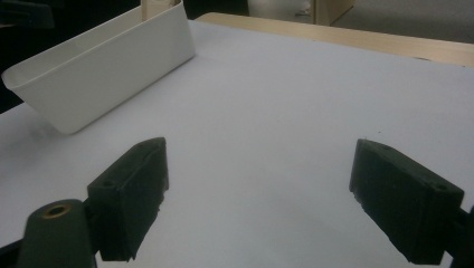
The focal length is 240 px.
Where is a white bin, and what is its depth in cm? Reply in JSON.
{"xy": [79, 78], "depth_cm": 33.3}
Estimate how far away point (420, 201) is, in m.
0.065
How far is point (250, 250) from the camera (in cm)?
19.5
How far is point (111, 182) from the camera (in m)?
0.066
